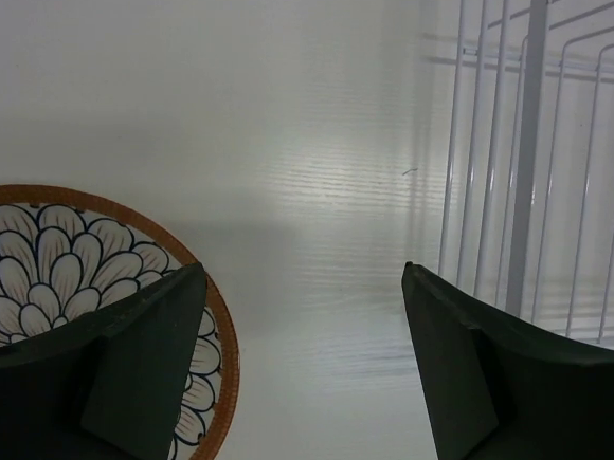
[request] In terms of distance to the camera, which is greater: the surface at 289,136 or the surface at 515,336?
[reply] Comparing the surface at 289,136 with the surface at 515,336, the object at greater depth is the surface at 289,136.
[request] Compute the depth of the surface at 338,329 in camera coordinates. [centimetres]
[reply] Looking through the camera, the surface at 338,329 is about 28 centimetres away.
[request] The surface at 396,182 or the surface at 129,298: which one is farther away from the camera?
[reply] Comparing the surface at 396,182 with the surface at 129,298, the object at greater depth is the surface at 396,182.
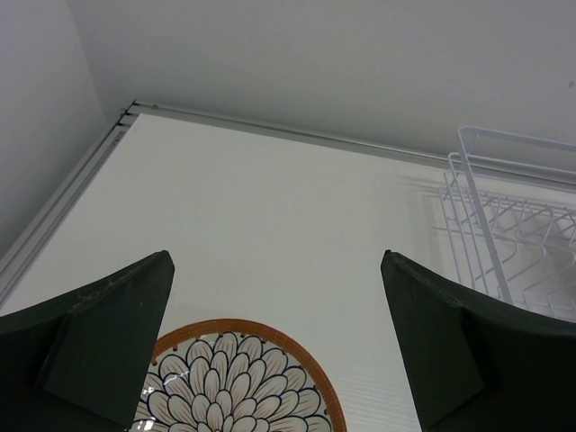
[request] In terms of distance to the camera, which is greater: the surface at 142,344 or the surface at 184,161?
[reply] Comparing the surface at 142,344 with the surface at 184,161, the object at greater depth is the surface at 184,161.
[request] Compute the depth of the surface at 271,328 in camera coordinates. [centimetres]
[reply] Looking through the camera, the surface at 271,328 is about 33 centimetres away.
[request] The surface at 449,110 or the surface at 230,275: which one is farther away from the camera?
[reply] Comparing the surface at 449,110 with the surface at 230,275, the object at greater depth is the surface at 449,110.
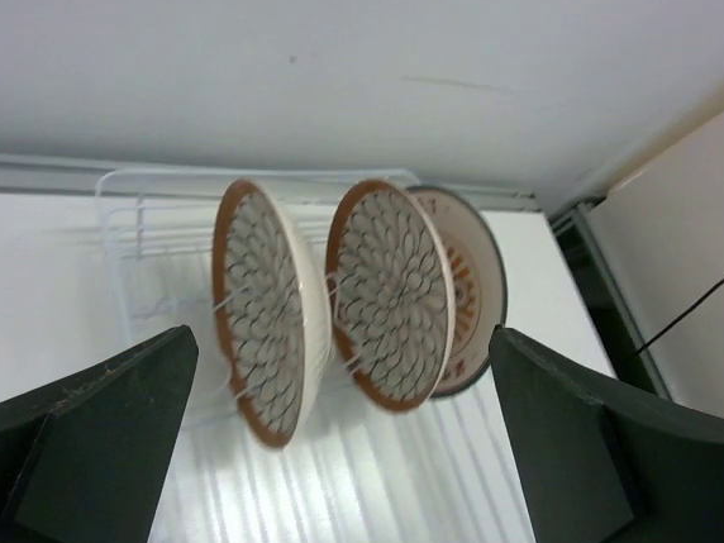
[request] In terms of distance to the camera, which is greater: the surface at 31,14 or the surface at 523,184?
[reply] Comparing the surface at 31,14 with the surface at 523,184, the object at greater depth is the surface at 523,184.
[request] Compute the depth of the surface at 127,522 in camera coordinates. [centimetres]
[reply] Looking through the camera, the surface at 127,522 is about 10 centimetres away.
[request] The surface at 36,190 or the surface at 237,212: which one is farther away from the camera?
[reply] Comparing the surface at 36,190 with the surface at 237,212, the object at greater depth is the surface at 36,190.
